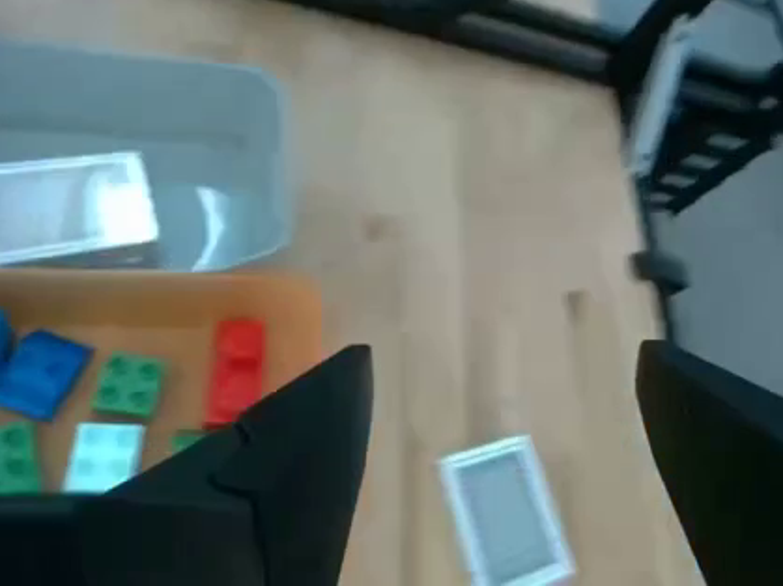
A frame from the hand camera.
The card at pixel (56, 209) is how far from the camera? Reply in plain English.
The card at pixel (56, 209) has a depth from the camera of 35cm.
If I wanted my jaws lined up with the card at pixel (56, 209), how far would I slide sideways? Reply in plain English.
The left-right offset of the card at pixel (56, 209) with respect to the end effector is 24cm left.
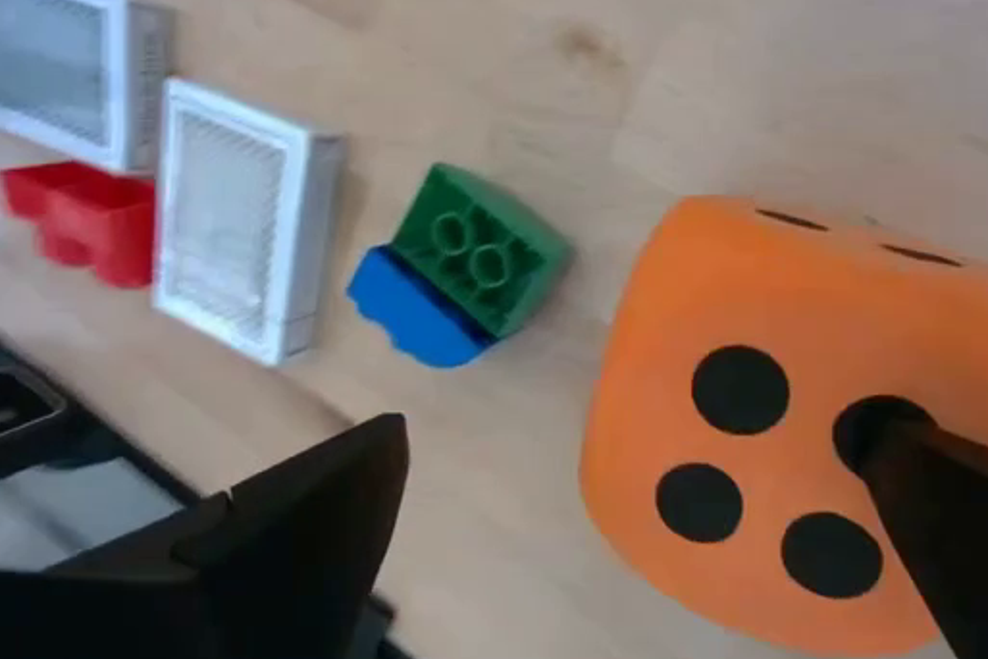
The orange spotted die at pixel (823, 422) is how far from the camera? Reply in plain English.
The orange spotted die at pixel (823, 422) has a depth from the camera of 11cm.
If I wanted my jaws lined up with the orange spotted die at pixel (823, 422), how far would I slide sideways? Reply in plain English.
The left-right offset of the orange spotted die at pixel (823, 422) with respect to the end effector is 3cm right.
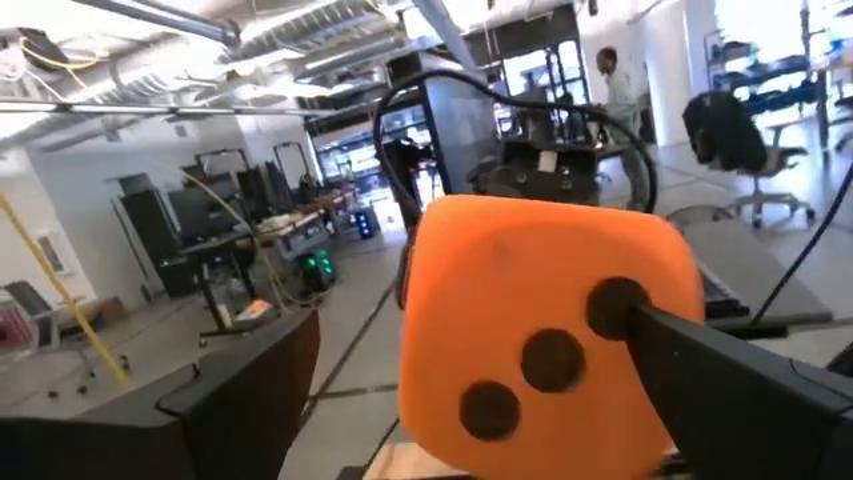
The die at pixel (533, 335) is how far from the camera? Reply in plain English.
The die at pixel (533, 335) has a depth from the camera of 12cm.
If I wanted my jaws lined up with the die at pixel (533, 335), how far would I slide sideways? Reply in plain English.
The left-right offset of the die at pixel (533, 335) with respect to the end effector is 2cm right.
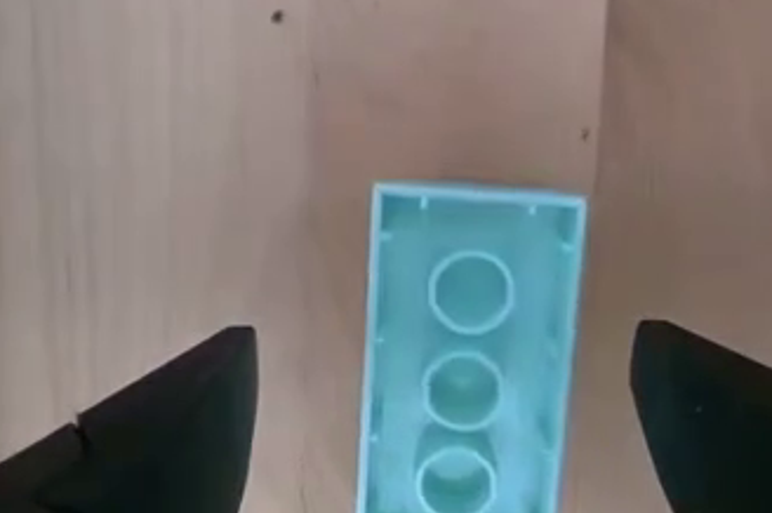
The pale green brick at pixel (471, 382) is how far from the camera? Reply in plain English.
The pale green brick at pixel (471, 382) has a depth from the camera of 12cm.
